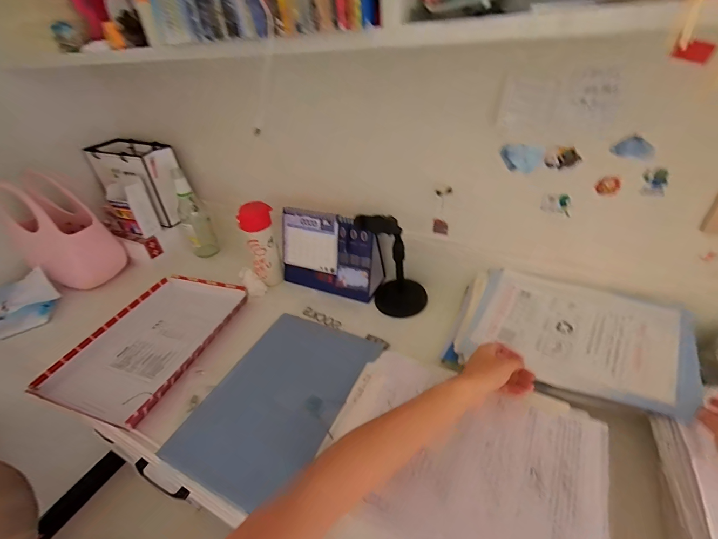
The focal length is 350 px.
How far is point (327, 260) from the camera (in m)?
0.72
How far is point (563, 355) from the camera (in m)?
0.54
